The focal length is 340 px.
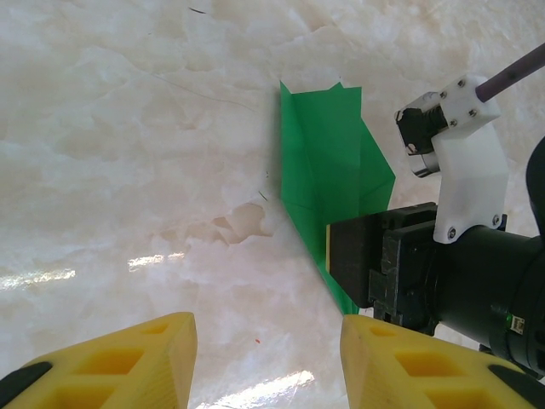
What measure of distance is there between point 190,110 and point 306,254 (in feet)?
0.448

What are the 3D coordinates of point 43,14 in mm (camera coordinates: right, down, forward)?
(-135, -116, 199)

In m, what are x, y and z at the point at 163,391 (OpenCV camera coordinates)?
(-0.021, 0.037, 0.067)

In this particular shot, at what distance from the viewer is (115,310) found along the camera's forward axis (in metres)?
0.197

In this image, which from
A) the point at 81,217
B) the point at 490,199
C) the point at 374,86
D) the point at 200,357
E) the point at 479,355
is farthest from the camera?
the point at 374,86

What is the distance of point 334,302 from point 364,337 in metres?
0.199

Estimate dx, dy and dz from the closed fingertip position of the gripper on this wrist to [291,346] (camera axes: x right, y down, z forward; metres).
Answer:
(0.017, 0.068, 0.151)

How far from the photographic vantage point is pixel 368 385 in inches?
2.82

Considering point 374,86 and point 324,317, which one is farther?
point 374,86

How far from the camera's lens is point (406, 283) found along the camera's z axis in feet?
0.537

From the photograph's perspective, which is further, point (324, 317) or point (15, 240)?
point (324, 317)

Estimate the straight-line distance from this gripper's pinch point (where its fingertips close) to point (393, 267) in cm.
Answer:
9.3

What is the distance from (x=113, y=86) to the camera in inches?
8.32

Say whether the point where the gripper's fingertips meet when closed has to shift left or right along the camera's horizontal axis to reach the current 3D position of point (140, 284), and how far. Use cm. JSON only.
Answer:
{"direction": "left", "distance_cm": 7.9}

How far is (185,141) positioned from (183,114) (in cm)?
1.9

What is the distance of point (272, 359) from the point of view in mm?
237

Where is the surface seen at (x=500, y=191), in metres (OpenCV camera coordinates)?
(0.122, -0.008, 0.173)

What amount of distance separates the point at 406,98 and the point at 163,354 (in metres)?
0.341

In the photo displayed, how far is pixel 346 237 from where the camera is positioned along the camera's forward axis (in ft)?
0.652

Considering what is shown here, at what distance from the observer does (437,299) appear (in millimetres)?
166

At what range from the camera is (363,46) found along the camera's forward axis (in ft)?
1.037

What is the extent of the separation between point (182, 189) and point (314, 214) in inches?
4.10

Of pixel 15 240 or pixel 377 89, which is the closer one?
pixel 15 240

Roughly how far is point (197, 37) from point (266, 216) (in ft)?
0.458

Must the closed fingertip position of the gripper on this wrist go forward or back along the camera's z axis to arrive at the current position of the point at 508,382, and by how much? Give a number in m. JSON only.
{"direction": "back", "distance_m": 0.035}

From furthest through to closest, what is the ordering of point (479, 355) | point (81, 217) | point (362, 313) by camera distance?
point (362, 313) → point (81, 217) → point (479, 355)

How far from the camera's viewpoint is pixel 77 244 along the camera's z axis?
0.631ft
